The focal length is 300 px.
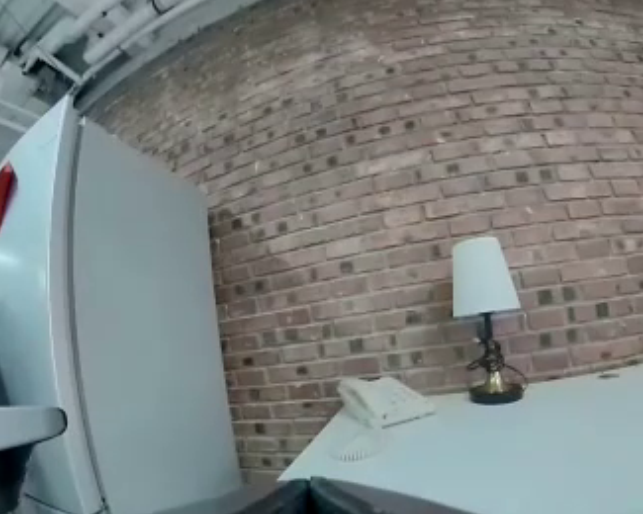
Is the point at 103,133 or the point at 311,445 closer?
the point at 311,445

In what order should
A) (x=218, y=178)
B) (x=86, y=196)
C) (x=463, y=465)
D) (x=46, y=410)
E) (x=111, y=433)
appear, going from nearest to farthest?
(x=46, y=410) < (x=463, y=465) < (x=111, y=433) < (x=86, y=196) < (x=218, y=178)

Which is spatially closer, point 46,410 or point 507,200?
point 46,410

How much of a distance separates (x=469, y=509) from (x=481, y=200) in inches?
31.03

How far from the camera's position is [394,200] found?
0.889 meters

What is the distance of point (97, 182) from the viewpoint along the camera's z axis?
566 millimetres

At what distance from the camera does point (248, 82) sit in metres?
1.151

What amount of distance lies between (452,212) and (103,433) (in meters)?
0.989

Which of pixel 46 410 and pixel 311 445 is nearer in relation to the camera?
pixel 46 410

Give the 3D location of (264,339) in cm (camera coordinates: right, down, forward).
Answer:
(-18.3, 25.5, 90.6)

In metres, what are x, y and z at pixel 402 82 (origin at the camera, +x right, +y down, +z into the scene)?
(0.266, -0.593, 0.969)

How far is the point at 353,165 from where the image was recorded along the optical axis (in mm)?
948

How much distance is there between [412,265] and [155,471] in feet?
2.730

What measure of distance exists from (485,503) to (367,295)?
63.6cm

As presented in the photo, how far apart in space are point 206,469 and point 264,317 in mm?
488

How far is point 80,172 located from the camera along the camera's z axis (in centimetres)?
52.1

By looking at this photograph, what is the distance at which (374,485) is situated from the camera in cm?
31.7

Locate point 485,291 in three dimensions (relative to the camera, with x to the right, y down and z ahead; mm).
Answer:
(363, 63, 616)

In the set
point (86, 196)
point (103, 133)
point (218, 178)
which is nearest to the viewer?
point (86, 196)

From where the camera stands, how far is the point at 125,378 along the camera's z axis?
502mm

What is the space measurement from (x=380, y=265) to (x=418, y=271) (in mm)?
107

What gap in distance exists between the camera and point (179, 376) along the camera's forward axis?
2.160 feet

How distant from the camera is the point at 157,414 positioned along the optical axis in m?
0.548
